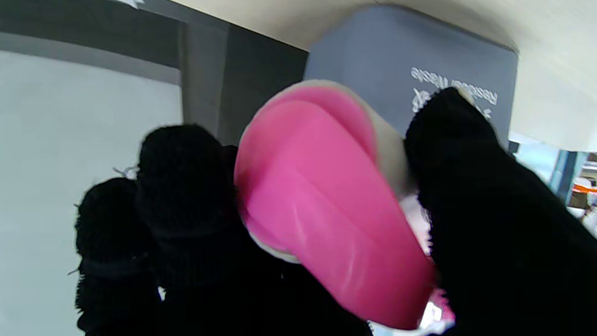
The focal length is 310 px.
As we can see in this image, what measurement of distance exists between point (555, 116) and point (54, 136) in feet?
2.533

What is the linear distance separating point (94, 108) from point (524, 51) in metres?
0.491

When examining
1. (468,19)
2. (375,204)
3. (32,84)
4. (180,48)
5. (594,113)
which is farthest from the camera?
(594,113)

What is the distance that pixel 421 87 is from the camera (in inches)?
11.47

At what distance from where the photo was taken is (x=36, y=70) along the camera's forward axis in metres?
0.354

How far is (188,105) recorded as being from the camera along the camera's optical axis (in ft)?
1.402

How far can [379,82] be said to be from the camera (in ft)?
0.913

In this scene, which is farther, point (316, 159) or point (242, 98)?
point (242, 98)

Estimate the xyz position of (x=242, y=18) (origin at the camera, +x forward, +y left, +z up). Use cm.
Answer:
(35.7, 6.3, 16.6)

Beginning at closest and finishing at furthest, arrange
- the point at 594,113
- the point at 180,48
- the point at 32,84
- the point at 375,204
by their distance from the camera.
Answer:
the point at 375,204
the point at 32,84
the point at 180,48
the point at 594,113

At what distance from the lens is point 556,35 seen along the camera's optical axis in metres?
0.296

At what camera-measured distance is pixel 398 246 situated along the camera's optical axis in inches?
2.71

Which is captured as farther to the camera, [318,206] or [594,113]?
[594,113]

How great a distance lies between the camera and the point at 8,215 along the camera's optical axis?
340 millimetres

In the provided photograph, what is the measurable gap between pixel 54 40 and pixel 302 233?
0.439 m

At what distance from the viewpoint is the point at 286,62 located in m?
0.486

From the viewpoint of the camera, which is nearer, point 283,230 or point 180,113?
point 283,230

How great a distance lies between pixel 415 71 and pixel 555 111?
408 millimetres

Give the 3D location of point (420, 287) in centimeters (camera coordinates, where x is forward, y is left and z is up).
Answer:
(6.9, -2.7, -2.7)

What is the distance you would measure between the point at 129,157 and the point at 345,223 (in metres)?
0.396

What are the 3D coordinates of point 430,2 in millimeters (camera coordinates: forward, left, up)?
(273, -110, 138)

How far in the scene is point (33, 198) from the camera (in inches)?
13.81

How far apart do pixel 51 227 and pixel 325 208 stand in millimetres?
424
